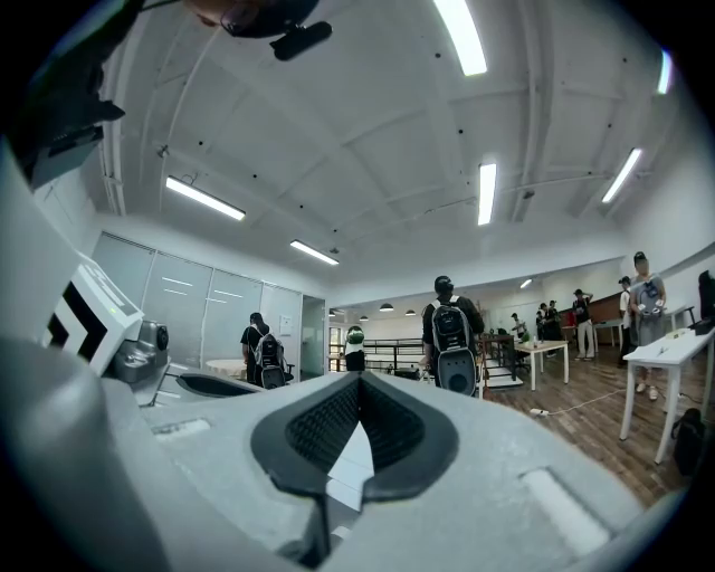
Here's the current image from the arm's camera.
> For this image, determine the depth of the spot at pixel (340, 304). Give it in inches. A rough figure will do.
Approx. 191in
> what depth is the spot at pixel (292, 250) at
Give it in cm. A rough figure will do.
Approx. 413cm
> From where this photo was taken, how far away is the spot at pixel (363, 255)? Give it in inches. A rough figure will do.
Approx. 189in
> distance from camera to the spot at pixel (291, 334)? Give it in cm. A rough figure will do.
Approx. 379cm
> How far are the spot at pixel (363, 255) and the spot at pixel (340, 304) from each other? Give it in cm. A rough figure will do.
Approx. 157cm
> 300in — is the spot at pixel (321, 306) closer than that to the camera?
Yes
